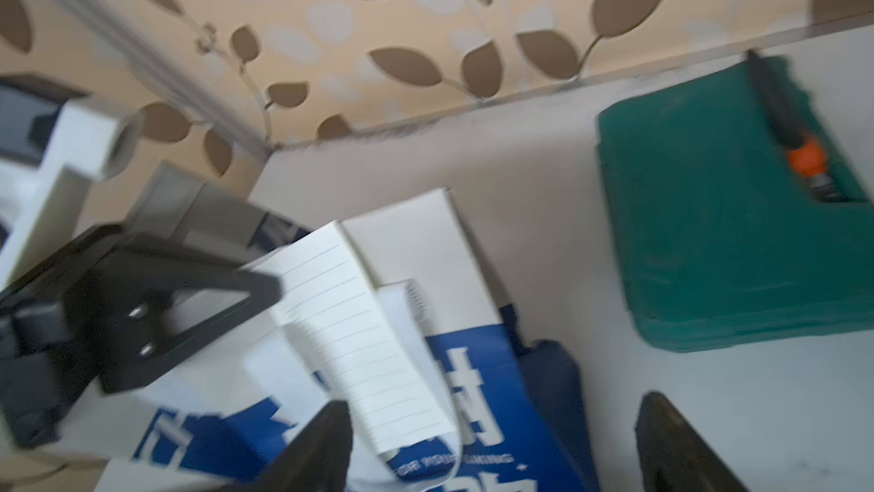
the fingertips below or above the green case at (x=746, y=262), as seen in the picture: below
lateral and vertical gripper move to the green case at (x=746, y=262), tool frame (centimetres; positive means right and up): (19.3, -9.1)
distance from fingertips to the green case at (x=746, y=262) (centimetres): 28.4
